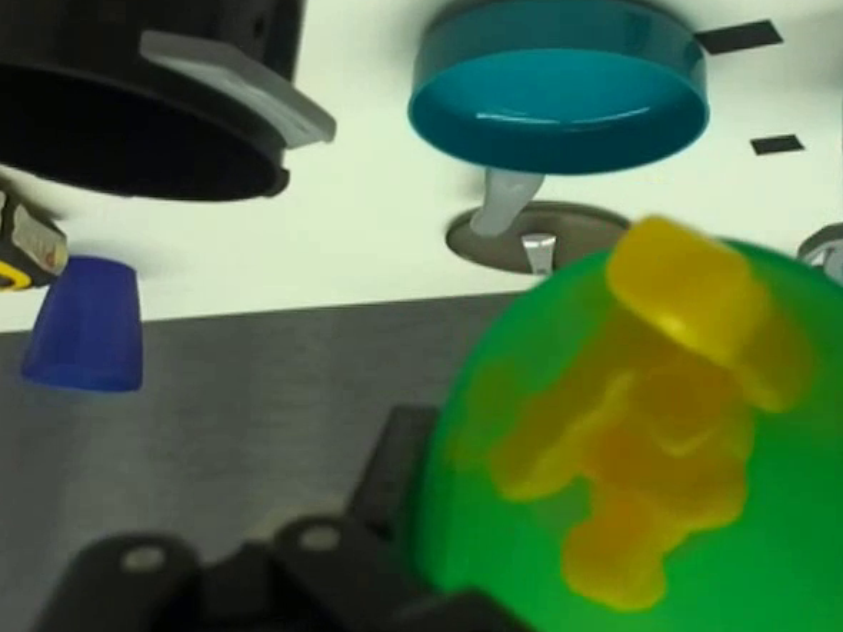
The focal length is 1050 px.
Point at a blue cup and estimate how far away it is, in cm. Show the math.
Position in the image: (80, 358)
Edge pixels: (79, 389), (98, 257)
Apparent size = √((98 − 79)² + (389 − 257)²) = 133 px
Actual size ≈ 7.7 cm
Distance = focal length × actual size ÷ apparent size = 1050 × 7.7 ÷ 133 = 60.8 cm
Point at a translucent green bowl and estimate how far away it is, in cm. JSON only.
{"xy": [823, 591], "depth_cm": 15.4}
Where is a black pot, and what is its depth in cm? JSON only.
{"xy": [99, 0], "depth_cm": 24.6}
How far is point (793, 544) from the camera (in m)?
0.156
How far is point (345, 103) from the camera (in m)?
0.422
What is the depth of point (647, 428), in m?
0.159
